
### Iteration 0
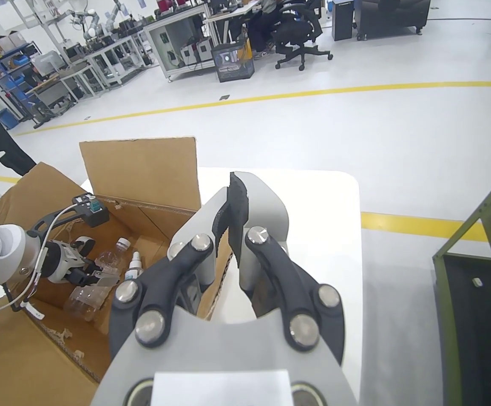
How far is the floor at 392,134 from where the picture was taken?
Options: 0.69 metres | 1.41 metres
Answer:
1.41 metres
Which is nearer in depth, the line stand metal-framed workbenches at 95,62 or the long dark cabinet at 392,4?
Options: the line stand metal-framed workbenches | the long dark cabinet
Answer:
the long dark cabinet
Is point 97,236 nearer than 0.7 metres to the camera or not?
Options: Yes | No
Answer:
Yes

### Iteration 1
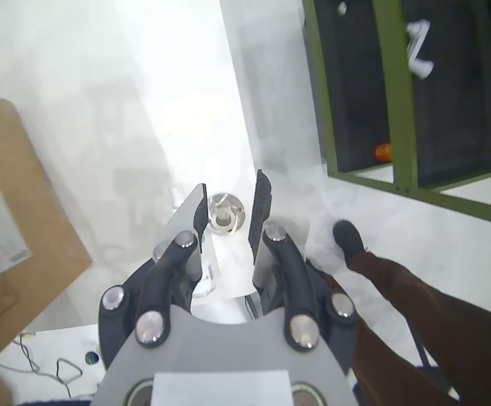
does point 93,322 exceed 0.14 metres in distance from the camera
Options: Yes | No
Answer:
Yes

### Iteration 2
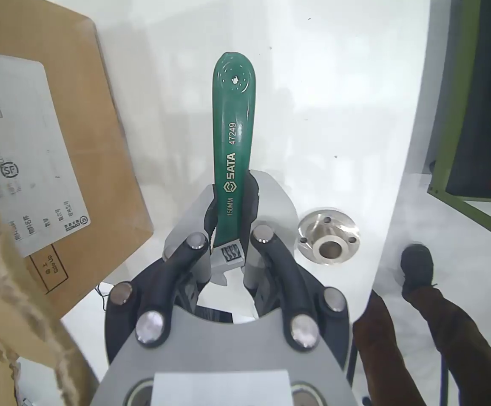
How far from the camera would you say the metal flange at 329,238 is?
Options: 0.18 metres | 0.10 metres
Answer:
0.18 metres

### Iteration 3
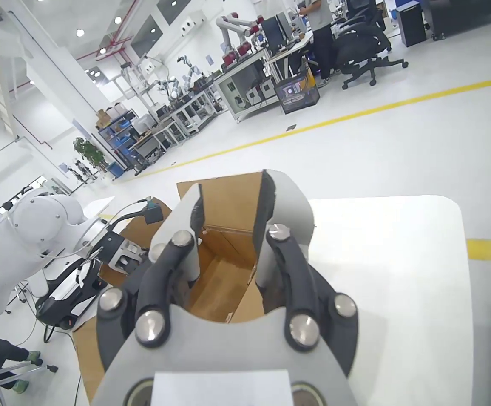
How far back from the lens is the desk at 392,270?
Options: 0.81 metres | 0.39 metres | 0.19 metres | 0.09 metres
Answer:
0.39 metres
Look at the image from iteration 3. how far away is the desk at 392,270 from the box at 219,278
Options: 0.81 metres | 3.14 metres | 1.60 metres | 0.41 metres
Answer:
0.41 metres
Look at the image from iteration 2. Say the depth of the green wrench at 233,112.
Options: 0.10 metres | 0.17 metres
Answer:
0.10 metres

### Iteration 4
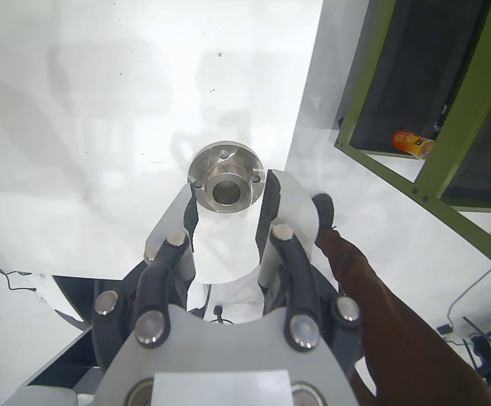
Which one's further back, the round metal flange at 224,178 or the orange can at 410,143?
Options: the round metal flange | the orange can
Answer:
the orange can
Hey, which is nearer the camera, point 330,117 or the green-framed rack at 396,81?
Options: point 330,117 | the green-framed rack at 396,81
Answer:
the green-framed rack at 396,81
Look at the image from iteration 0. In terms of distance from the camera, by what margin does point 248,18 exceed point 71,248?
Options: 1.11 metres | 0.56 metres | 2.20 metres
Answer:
2.20 metres
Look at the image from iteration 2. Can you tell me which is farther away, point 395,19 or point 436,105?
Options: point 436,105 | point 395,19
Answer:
point 436,105
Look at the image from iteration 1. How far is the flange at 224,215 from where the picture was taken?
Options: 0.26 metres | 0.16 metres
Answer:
0.26 metres
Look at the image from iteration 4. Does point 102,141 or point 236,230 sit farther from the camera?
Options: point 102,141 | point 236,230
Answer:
point 236,230
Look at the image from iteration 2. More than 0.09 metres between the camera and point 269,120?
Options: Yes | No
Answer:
Yes
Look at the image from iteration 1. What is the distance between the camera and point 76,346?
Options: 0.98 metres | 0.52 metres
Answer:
0.98 metres
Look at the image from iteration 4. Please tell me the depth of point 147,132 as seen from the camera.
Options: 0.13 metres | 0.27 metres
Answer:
0.13 metres
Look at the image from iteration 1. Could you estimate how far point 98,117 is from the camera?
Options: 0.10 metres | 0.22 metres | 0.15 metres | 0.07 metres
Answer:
0.22 metres
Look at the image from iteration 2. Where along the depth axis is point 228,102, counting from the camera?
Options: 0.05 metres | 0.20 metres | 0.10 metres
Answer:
0.10 metres
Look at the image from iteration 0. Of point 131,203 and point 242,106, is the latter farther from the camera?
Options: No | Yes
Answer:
Yes
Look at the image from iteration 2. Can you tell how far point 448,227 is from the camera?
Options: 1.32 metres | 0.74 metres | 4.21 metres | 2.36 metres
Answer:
0.74 metres
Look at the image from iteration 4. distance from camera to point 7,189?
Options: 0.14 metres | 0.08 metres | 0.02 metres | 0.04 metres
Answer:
0.14 metres
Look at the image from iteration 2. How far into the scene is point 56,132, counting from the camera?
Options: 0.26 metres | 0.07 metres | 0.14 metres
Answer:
0.14 metres
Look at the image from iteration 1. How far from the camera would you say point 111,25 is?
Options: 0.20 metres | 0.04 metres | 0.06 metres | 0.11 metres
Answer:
0.20 metres
